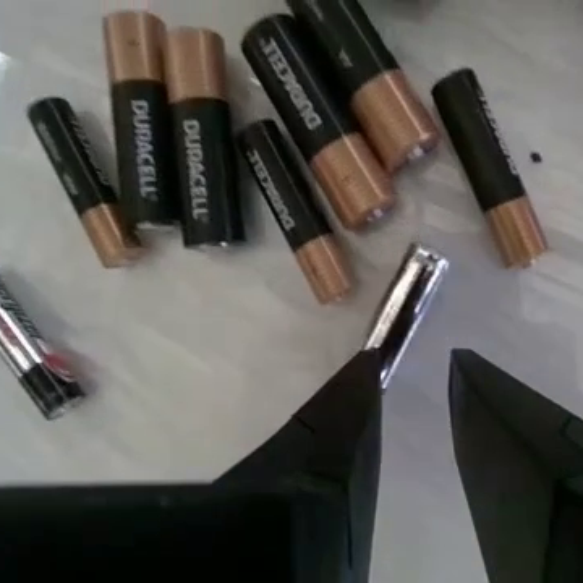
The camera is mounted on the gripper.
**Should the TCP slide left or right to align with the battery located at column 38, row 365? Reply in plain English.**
From the hand's current position, the battery located at column 38, row 365 is to the left.

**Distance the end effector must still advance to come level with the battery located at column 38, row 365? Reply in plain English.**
To be level with the battery located at column 38, row 365, the gripper must still advance 1.6 cm.

